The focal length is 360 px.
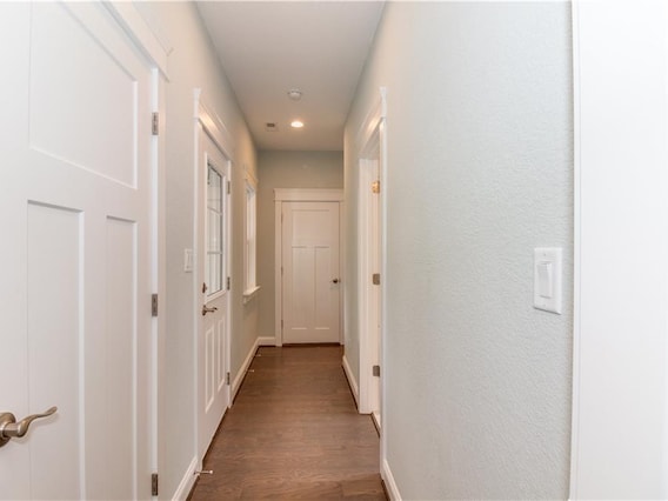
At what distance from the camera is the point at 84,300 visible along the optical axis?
0.97 meters

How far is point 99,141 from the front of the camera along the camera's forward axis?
1046mm

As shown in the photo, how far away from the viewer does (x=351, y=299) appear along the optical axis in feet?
10.9

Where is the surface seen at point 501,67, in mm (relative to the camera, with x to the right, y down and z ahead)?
(376, -412, 821)

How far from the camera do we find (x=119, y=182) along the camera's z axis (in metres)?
1.16

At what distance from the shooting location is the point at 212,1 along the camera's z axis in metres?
1.88

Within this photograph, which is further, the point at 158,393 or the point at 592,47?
the point at 158,393

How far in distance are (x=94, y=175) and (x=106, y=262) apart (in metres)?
0.27

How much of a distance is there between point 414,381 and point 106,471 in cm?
111

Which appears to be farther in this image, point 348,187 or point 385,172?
point 348,187

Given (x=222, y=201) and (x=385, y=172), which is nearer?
(x=385, y=172)

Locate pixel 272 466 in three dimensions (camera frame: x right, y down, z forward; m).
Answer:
(-0.37, 1.27, 2.09)

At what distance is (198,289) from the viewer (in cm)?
195

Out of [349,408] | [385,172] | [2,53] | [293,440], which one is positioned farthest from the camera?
[349,408]

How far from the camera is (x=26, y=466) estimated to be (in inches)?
30.0

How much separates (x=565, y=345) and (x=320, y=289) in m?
4.39

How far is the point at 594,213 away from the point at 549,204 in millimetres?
149

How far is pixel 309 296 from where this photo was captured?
4.95 m

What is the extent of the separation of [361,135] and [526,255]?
212 cm

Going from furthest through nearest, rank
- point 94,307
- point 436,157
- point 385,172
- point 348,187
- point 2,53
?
point 348,187
point 385,172
point 436,157
point 94,307
point 2,53

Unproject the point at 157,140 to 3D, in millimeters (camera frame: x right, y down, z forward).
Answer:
(-720, -446, 1421)

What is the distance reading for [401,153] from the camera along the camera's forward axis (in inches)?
63.7

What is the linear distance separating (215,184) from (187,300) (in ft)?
3.44
